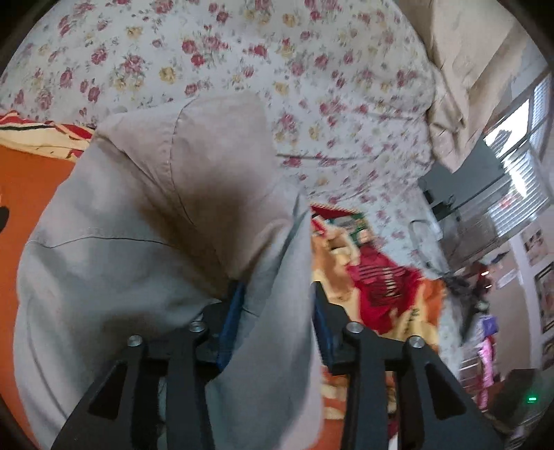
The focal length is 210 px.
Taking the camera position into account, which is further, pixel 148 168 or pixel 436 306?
pixel 436 306

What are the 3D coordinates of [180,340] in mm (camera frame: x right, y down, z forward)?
(-36, 40, 66)

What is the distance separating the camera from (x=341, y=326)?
0.08 metres

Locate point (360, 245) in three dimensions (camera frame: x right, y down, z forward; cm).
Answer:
(15.8, 2.6, 38.3)

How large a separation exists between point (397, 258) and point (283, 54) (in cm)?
44.0

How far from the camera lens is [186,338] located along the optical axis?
0.07 metres

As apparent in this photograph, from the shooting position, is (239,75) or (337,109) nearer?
(239,75)

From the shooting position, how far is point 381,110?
39.4cm

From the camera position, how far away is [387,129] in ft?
1.38

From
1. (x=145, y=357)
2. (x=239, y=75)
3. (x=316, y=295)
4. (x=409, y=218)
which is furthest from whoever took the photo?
(x=409, y=218)

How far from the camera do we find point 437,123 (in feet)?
1.43

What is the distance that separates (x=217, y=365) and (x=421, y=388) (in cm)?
6.8

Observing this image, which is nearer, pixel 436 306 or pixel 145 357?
pixel 145 357

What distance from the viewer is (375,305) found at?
32.8 cm

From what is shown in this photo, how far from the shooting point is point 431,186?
2.082 ft

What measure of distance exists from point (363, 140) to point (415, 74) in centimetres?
24.7

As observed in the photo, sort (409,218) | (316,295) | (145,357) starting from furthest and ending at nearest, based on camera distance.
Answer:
(409,218), (316,295), (145,357)

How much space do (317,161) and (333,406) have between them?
0.38m

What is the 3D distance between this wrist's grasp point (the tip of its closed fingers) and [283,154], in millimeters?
263

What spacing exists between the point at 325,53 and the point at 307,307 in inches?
15.86

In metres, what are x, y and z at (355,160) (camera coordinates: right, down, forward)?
(0.162, -0.149, 0.406)

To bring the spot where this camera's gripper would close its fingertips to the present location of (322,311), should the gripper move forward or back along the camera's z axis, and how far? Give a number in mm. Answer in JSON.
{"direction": "back", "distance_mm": 44}

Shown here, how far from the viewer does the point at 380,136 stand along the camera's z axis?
41.5 cm

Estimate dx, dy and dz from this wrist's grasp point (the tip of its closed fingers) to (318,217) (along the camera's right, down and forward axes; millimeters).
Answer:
(68, -58, 216)

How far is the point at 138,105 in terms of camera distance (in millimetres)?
199

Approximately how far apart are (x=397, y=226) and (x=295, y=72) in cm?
38.9

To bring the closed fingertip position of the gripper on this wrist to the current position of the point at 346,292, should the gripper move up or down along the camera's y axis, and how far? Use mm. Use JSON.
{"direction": "down", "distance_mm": 52}
